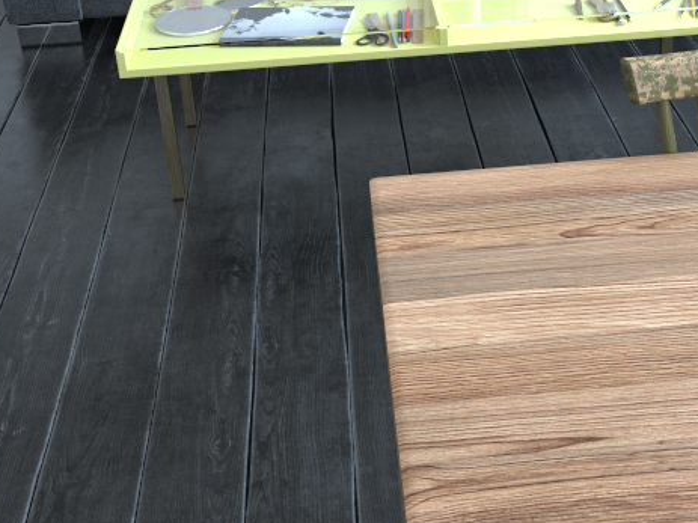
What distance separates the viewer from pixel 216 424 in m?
2.32

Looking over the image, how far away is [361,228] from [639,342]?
177 cm

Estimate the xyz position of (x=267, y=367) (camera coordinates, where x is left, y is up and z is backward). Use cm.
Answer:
(15, -19, -247)

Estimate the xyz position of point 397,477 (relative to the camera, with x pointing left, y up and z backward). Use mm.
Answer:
(-79, -348, -2159)

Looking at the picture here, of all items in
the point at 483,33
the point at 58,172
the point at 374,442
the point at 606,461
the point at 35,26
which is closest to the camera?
the point at 606,461

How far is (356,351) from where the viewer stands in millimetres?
2486

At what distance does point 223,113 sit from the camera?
353cm

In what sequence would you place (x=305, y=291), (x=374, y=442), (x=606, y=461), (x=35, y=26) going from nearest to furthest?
(x=606, y=461) → (x=374, y=442) → (x=305, y=291) → (x=35, y=26)

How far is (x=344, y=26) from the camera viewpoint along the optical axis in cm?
1172

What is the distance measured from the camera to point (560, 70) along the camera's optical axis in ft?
11.9

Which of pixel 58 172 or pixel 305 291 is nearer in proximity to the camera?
pixel 305 291

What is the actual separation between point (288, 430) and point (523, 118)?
4.50ft

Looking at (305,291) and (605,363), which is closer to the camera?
(605,363)

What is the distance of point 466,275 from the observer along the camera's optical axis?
1.29m

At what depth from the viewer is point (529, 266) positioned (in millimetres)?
1292

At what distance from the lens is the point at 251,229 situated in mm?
2938

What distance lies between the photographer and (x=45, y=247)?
294 centimetres

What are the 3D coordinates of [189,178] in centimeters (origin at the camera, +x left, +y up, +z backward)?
(38, 20, -320)

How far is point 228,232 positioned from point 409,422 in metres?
1.88

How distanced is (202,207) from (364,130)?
531 mm

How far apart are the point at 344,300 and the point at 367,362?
0.26 metres

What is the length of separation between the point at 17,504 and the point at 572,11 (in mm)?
10161

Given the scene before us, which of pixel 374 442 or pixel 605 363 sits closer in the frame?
pixel 605 363
